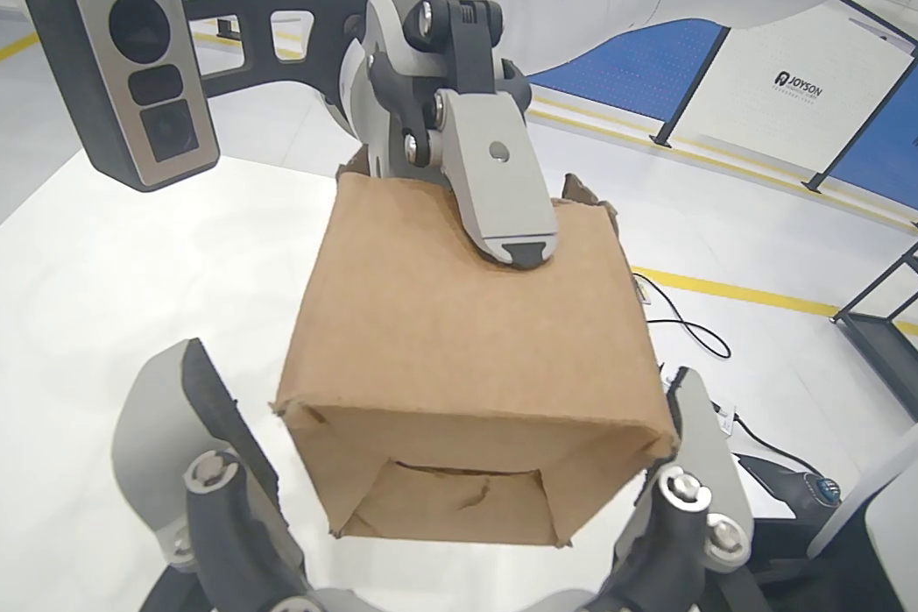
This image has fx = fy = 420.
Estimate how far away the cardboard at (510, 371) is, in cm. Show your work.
Physical span ~ 7.6 cm
Endpoints: (292, 338), (662, 395)
Span in pixels = sqrt((662 - 292)**2 + (395 - 338)**2) = 374 px
Distance from the camera = focal length * physical span / span in pixels = 420 * 7.6 / 374 = 8.5 cm
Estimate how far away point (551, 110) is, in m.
2.86
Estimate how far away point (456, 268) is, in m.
0.10
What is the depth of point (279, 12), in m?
0.16
